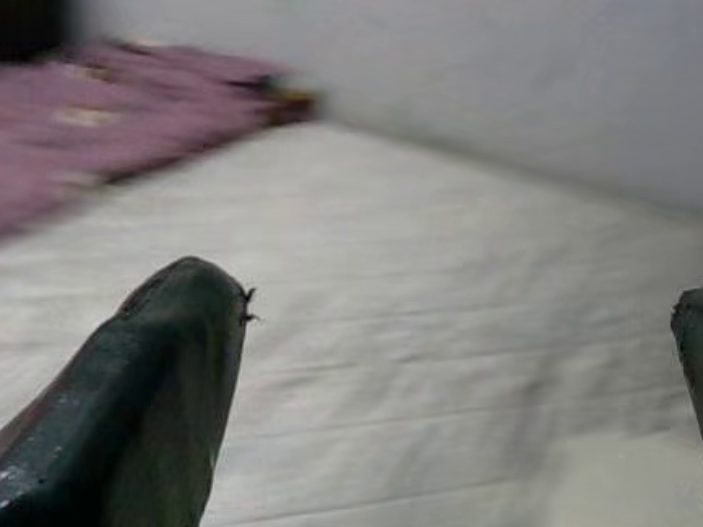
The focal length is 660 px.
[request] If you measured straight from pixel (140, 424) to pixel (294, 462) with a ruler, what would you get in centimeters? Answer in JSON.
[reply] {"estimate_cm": 58.5}
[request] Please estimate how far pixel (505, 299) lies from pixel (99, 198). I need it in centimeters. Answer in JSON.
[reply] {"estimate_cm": 64.9}
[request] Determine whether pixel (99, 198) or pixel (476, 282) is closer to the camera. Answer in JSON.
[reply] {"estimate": "pixel (476, 282)"}
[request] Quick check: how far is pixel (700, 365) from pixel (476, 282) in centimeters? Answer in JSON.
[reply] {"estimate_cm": 82.5}
